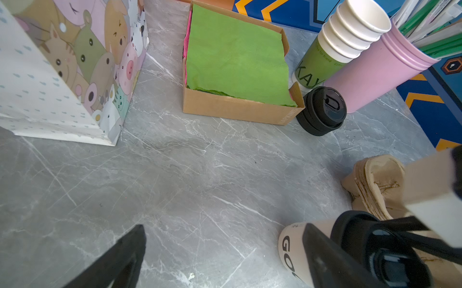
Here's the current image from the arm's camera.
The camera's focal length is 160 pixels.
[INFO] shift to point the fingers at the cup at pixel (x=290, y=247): right by 8.3 centimeters; down by 12.0 centimeters
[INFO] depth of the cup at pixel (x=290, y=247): 20.9 centimeters
